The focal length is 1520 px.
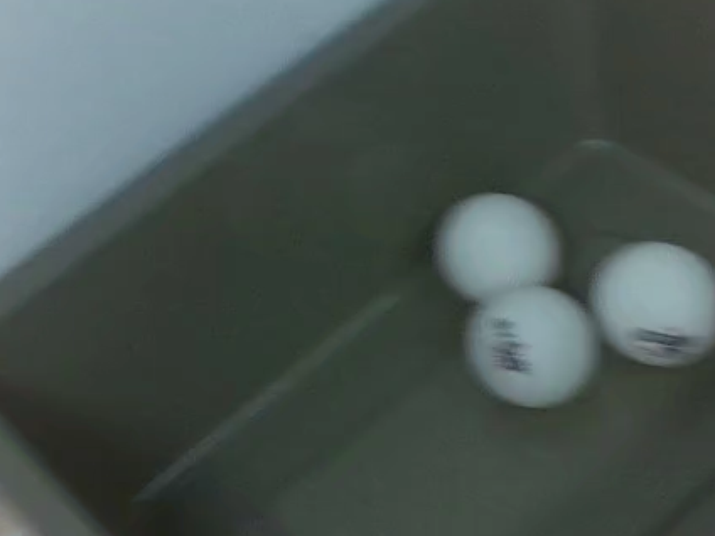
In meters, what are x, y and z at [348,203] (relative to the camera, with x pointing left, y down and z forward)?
(0.003, -0.022, 0.518)

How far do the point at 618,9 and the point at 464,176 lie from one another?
79mm

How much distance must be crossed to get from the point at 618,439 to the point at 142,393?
155mm

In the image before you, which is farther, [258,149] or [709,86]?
[709,86]

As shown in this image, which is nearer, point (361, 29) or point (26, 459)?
point (26, 459)

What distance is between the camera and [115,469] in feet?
1.639

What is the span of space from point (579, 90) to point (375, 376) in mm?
134

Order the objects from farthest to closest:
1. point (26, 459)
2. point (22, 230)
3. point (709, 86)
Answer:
point (709, 86)
point (22, 230)
point (26, 459)

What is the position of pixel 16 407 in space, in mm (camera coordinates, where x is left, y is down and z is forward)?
(105, 43, 463)

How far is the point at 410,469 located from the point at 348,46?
0.140 meters

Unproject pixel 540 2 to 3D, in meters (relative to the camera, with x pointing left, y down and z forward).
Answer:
(-0.064, -0.093, 0.536)

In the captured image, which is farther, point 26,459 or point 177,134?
point 177,134

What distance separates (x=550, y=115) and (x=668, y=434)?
0.447 feet

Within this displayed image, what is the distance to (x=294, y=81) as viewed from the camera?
1.612 ft

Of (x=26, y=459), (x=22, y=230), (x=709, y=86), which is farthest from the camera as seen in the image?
(x=709, y=86)

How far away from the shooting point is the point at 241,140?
478mm

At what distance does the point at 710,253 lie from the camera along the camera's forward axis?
0.537m

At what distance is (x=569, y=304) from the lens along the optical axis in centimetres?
49.1

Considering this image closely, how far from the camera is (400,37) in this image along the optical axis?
19.75 inches

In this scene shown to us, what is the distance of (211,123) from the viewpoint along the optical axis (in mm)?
500

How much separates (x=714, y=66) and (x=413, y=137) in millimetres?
103

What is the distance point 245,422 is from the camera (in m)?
0.523

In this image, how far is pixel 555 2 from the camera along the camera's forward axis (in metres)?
0.540
